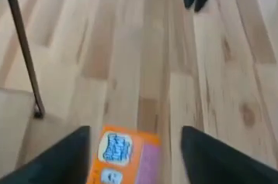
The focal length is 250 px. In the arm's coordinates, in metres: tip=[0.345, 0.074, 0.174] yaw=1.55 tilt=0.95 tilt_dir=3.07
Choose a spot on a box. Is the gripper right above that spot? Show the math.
Box: pixel (119, 178)
Where the gripper would land: (125, 179)
Gap right in the image ≈ -0.005 m
Gap up in the image ≈ 0.001 m
Image right, in the arm's axes = (cos(yaw), sin(yaw)) = (cos(1.55), sin(1.55)) = (0.021, 1.000)
Image up, in the arm's axes = (-sin(yaw), cos(yaw)) = (-1.000, 0.021)
Move = gap right × image right + gap up × image up = -0.005 × (0.021, 1.000) + 0.001 × (-1.000, 0.021) = (-0.001, -0.005) m
Target = tip + move = (0.345, 0.074) + (-0.001, -0.005) = (0.344, 0.069) m
Distance to move = √((-0.001)² + (-0.005)²) = 0.005 m
Lined up (within 0.02 m)? 0.005 < 0.02, so yes
